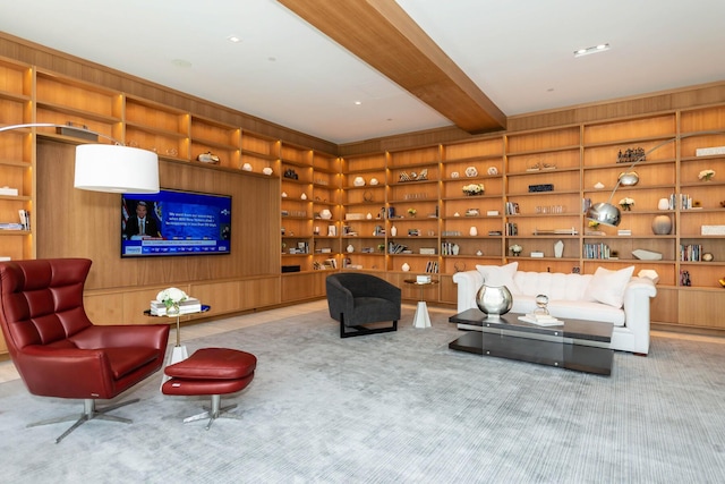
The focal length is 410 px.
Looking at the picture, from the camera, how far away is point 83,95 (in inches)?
196

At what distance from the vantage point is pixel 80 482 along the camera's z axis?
206cm

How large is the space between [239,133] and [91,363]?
490 cm

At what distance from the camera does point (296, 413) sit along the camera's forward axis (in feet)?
9.49

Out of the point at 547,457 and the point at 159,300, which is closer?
the point at 547,457

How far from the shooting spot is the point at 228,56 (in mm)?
4625

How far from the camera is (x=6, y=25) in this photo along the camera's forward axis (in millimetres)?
4027

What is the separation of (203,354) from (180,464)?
766mm

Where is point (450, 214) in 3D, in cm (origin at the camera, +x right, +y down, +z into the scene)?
(164, -51, 770)

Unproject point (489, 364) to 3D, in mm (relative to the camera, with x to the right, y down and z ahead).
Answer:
(1240, 1190, 4008)

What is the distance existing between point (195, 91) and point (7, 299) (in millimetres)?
4001

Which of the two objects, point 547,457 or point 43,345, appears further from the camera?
point 43,345

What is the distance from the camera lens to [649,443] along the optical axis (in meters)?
2.44

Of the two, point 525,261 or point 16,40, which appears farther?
point 525,261

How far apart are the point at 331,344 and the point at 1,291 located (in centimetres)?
305

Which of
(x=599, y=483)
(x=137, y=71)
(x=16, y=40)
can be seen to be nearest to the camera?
(x=599, y=483)

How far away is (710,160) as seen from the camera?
562 cm

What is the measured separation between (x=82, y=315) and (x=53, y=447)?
111cm

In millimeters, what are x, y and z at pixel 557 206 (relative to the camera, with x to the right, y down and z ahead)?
(3156, -567, 6652)

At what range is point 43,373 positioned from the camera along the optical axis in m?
2.46

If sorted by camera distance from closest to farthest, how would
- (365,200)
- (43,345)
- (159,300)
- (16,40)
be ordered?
(43,345)
(159,300)
(16,40)
(365,200)

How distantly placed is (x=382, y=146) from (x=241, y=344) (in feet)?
16.8

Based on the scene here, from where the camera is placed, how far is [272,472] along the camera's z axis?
216cm
